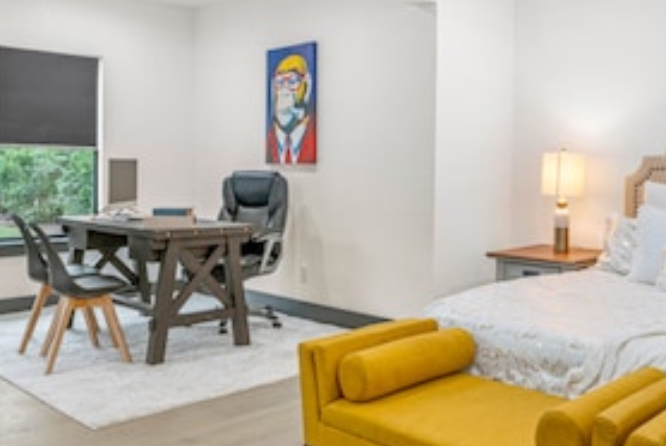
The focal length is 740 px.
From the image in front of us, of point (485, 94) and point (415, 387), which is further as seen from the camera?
point (485, 94)

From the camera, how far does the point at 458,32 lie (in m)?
4.83

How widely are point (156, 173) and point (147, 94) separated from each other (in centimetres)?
73

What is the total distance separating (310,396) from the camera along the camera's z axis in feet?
9.05

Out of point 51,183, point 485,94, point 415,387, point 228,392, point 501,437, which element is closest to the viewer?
point 501,437

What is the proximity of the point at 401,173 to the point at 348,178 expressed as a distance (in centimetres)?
57

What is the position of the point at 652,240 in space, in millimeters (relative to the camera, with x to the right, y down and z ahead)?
(1632, 101, 3585)

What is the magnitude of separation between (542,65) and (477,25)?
1.80 ft

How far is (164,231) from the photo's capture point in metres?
4.72

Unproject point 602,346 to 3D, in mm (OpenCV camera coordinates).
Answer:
(934, 430, 2492)

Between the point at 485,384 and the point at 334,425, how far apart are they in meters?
0.55

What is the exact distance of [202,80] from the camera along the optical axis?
7.27 metres

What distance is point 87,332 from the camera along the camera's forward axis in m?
5.70

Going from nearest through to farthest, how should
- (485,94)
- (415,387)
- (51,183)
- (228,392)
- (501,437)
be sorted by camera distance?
(501,437)
(415,387)
(228,392)
(485,94)
(51,183)

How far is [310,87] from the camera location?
5.94 m

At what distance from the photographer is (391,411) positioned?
2520 mm

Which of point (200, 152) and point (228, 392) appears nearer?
point (228, 392)

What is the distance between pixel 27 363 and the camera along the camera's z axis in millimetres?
4961

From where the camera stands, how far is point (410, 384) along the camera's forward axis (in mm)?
2727

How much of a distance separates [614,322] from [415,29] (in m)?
2.92

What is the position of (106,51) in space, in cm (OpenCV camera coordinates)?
(-192, -152, 686)

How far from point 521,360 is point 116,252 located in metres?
3.94
